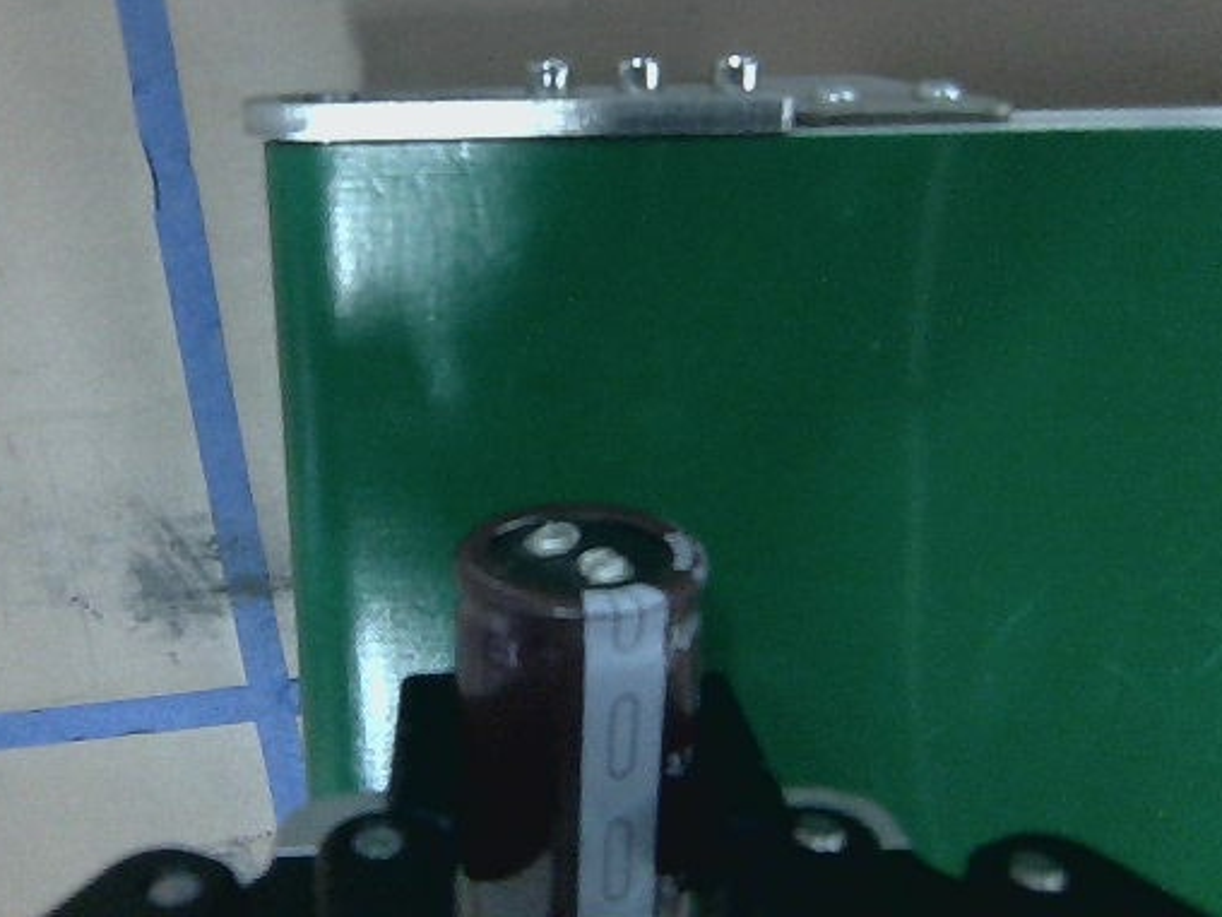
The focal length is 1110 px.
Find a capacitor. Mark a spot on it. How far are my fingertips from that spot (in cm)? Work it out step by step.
Where the fingertips would meet: at (561, 743), depth: about 16.0 cm
Capacitor: at (578, 598), depth: about 12.7 cm
Forward = object depth - fingertip depth = 12.7 - 16.0 = -3.3 cm
Right of the fingertips: about -0.1 cm
Down from the fingertips: about -2.9 cm
Distance = sqrt(forward^2 + right^2 + down^2) = sqrt((-3.3)^2 + (-0.1)^2 + (-2.9)^2) = 4.4 cm
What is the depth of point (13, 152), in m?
0.236
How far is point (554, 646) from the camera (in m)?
0.126
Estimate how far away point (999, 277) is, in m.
0.172
